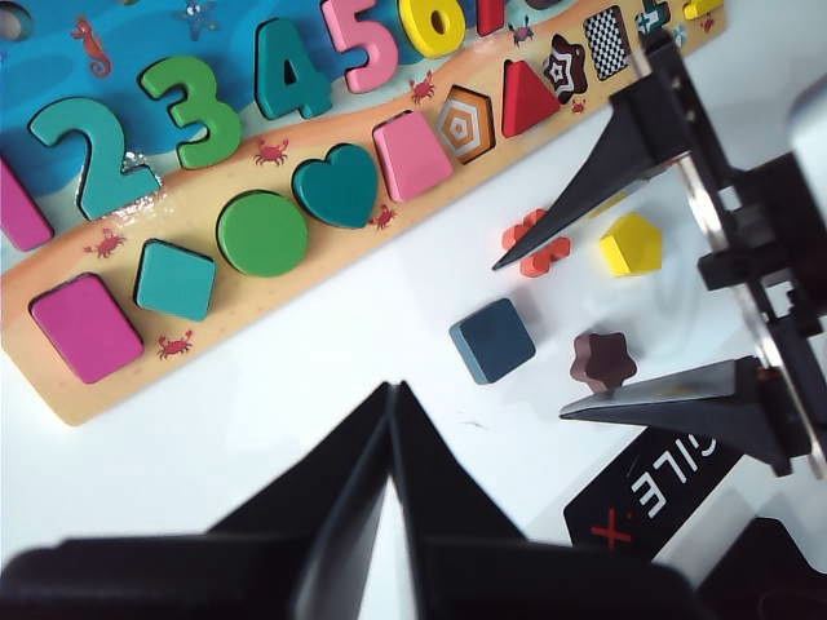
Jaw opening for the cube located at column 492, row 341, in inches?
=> Roughly 1.4 inches.
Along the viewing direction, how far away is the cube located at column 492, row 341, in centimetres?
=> Roughly 27.6 centimetres.
